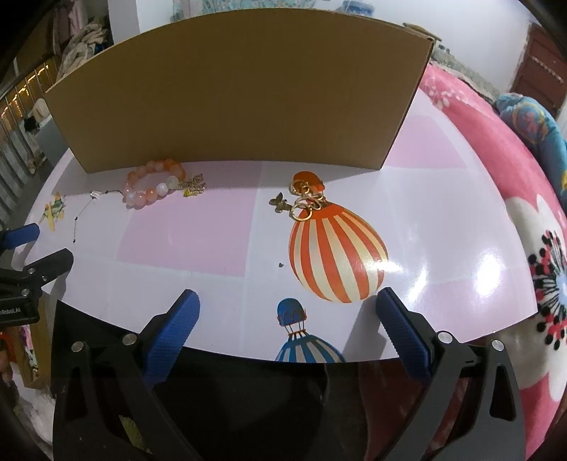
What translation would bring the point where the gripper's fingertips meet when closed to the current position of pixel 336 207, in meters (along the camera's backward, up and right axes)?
(-0.003, 0.052, 0.028)

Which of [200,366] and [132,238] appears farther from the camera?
[132,238]

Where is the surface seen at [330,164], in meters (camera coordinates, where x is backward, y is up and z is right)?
(-0.148, 0.049, 0.029)

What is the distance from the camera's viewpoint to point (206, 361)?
86mm

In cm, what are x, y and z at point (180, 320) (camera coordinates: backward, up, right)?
(-7.8, -3.6, -4.6)

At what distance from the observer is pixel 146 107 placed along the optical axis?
0.320ft

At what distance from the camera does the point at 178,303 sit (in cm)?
8.3

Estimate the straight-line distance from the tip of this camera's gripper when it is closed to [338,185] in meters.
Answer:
0.076

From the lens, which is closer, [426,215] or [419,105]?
[426,215]

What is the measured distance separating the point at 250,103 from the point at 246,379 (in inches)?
5.61

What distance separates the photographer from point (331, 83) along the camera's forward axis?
9.4 centimetres

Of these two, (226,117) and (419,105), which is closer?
(226,117)

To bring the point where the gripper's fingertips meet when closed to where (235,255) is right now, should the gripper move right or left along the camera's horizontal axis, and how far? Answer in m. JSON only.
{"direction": "left", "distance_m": 0.030}

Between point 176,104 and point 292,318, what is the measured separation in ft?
0.446

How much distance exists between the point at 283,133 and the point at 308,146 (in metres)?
0.020

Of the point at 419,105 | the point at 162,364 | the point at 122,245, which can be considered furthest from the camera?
the point at 419,105

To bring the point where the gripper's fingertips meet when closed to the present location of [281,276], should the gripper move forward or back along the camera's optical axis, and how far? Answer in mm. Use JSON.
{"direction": "back", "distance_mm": 20}

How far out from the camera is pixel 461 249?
11.6cm

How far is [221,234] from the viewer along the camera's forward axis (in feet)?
0.391

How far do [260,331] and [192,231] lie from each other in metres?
0.069

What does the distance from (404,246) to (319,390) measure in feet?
0.309

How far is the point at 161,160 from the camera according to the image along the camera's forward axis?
0.464 feet

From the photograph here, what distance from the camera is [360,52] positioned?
75mm

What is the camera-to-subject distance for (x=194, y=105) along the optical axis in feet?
0.338

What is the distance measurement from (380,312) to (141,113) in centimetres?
18.2

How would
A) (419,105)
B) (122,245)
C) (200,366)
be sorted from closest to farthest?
(200,366) < (122,245) < (419,105)

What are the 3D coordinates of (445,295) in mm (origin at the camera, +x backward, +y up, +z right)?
(-102, -37, 93)
